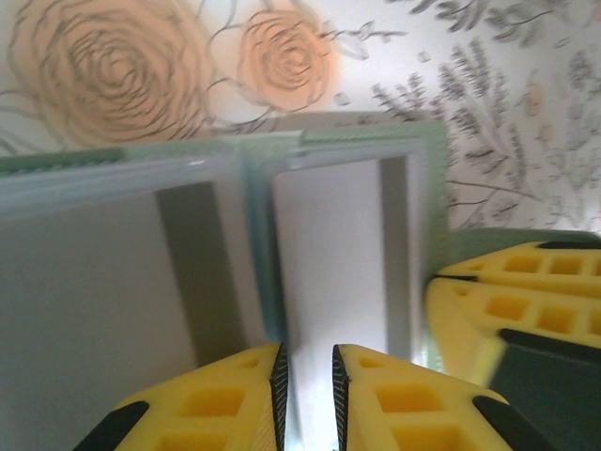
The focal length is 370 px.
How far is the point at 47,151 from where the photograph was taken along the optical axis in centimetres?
7.6

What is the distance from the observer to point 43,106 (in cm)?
7.5

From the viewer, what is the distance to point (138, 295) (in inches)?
3.09

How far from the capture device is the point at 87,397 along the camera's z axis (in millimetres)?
76

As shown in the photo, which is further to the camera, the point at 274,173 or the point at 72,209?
the point at 274,173

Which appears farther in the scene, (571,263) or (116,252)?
(571,263)

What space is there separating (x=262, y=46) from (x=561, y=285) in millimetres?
107

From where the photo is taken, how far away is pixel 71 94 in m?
0.077

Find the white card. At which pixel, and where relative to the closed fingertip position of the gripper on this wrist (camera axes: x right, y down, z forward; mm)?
(329, 263), offset (5, -24, 11)

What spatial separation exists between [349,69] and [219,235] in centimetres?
6.4

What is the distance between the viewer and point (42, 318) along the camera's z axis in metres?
0.070

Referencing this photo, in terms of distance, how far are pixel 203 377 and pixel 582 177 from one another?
21.0 centimetres

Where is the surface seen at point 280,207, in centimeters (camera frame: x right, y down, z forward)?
(-0.6, -0.5, 9.4)

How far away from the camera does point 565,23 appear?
0.533 feet

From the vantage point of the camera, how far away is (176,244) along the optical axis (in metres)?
0.081

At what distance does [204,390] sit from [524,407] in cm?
8.3

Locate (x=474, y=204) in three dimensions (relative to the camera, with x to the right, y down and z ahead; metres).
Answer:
(0.069, -0.009, 0.148)
